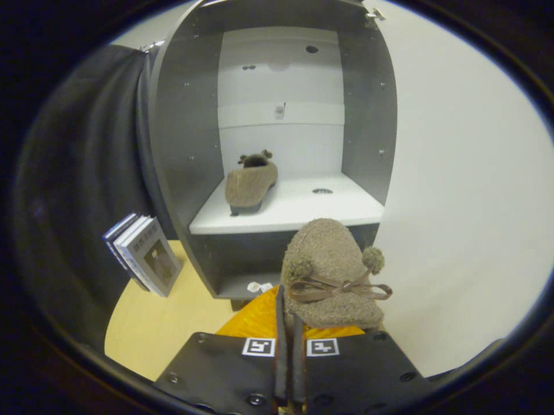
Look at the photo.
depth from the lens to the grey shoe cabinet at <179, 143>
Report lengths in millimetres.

Around 246 mm.

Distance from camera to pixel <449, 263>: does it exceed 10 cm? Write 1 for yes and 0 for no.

1

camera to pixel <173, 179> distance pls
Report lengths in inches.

9 in, roughly.

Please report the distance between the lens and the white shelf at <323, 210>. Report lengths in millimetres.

Looks like 310 mm.

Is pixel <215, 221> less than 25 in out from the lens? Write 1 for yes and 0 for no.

1

